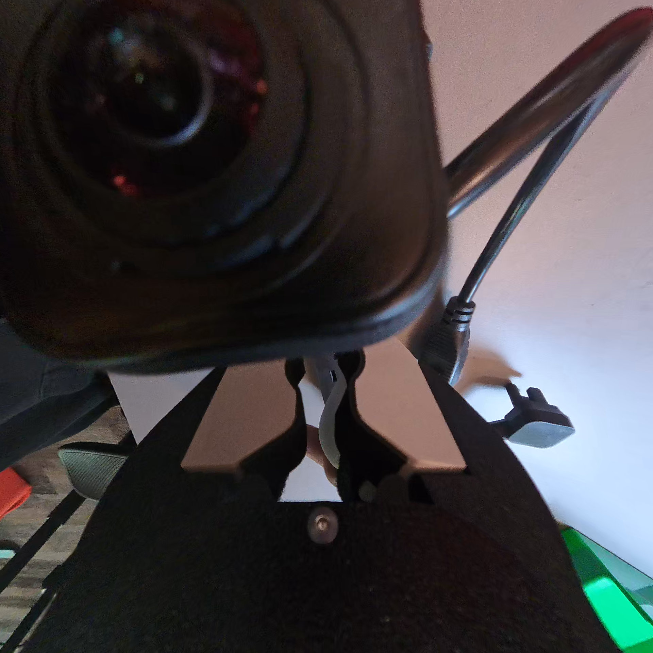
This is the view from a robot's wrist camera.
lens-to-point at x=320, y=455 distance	13.6 cm.
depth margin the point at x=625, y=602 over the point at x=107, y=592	19.8 cm.
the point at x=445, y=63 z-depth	15.1 cm.
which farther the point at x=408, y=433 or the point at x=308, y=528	The point at x=408, y=433.
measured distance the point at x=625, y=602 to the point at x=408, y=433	36.3 cm.
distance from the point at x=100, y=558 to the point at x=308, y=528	3.7 cm.
